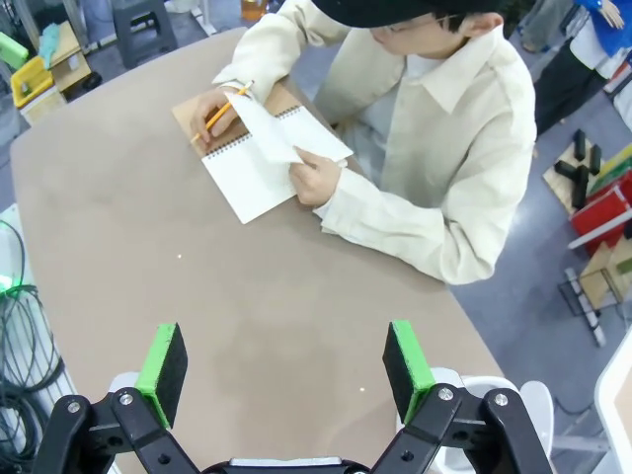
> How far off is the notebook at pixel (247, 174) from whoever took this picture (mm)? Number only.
579
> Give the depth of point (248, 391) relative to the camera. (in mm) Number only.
473
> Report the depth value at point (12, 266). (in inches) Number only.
22.9
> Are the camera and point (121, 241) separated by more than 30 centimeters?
Yep
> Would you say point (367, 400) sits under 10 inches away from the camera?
Nope
